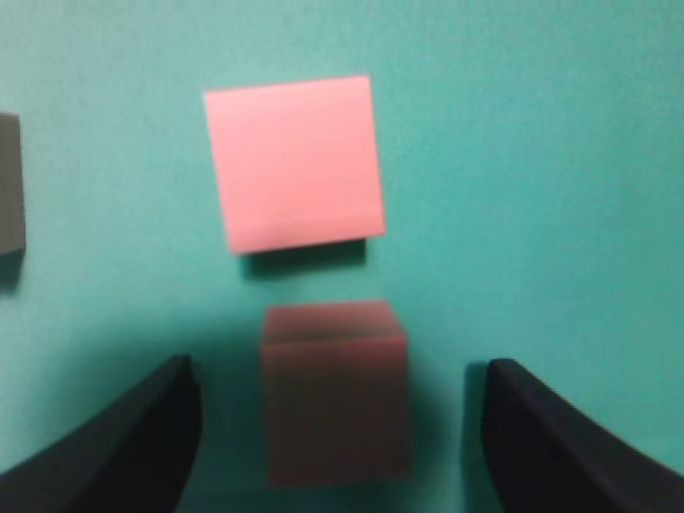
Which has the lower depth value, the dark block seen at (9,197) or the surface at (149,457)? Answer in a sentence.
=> Of the two, the dark block seen at (9,197) and the surface at (149,457), the one nearest the camera is the surface at (149,457).
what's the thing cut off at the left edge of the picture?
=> part of a greyish block
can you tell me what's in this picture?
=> a gripper's two dark fingers are on either side of a shadowed reddish block on a green surface, with a brighter pink block just beyond it and part of a greyish one at the left edge.
